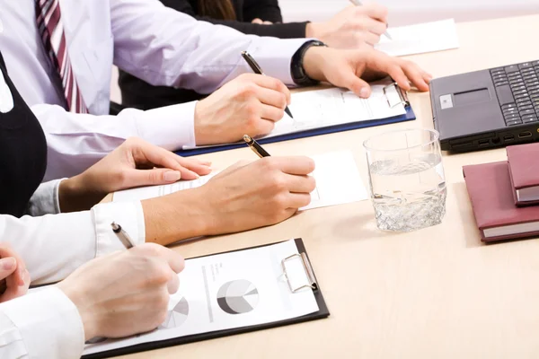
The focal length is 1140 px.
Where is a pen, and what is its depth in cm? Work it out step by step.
Position in the image: (258, 71)
Endpoints: (242, 51), (293, 118)
Apparent size = √((293 - 242)² + (118 - 51)²) = 84 px
True size ≈ 10.9 cm
Depth = focal length × true size / apparent size = 1140 × 10.9 / 84 = 147.9 cm
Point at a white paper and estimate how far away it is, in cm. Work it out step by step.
Position in the image: (324, 174)
Endpoints: (114, 194), (360, 178)
Apparent size = √((360 - 114)² + (194 - 178)²) = 247 px
True size ≈ 27.2 cm
Depth = focal length × true size / apparent size = 1140 × 27.2 / 247 = 125.5 cm
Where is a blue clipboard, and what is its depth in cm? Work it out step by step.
Position in the image: (305, 134)
Endpoints: (178, 153), (415, 116)
Apparent size = √((415 - 178)² + (153 - 116)²) = 240 px
True size ≈ 29.1 cm
Depth = focal length × true size / apparent size = 1140 × 29.1 / 240 = 138.2 cm
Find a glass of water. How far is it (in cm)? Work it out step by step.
Position in the image: (406, 179)
Endpoints: (402, 130), (411, 230)
Apparent size = √((411 - 402)² + (230 - 130)²) = 100 px
True size ≈ 9.9 cm
Depth = focal length × true size / apparent size = 1140 × 9.9 / 100 = 112.9 cm
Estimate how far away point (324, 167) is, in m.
1.277
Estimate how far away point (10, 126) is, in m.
1.288
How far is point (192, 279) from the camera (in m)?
1.097
